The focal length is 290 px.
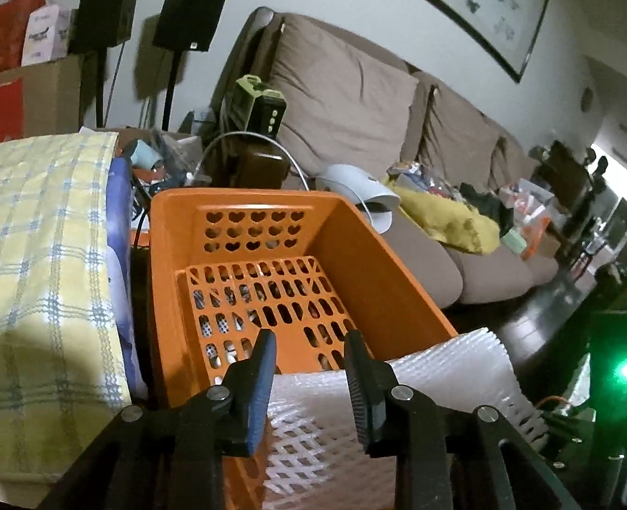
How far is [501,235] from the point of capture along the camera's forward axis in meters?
1.035

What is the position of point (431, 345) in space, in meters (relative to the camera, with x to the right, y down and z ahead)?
(0.109, 0.082, 0.242)

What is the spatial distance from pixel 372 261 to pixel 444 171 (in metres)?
0.988

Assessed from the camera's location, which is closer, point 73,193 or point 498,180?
point 73,193

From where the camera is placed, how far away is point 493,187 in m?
1.295

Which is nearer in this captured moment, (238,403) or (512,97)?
(238,403)

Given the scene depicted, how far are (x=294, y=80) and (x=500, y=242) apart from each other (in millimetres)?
1006

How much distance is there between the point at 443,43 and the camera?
103.6 centimetres

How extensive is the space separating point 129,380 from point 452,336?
0.248m

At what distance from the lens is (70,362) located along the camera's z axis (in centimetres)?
8.9

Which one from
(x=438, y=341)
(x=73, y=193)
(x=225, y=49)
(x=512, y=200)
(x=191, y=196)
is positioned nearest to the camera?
(x=73, y=193)

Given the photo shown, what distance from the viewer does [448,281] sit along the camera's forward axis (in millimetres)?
720

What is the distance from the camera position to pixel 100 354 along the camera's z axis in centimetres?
10.7

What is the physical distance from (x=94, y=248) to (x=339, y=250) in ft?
0.879

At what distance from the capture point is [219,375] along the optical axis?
8.78 inches

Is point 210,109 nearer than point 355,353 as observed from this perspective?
No

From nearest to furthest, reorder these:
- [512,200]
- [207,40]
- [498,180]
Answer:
[207,40]
[512,200]
[498,180]

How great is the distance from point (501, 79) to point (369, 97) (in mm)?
1232

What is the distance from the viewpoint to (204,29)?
24.56 inches

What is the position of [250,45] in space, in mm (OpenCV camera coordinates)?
(-213, -726, 794)

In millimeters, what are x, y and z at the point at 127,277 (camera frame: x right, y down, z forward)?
(-151, 17, 200)

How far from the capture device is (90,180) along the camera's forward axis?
0.640 feet

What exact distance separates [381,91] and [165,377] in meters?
1.004
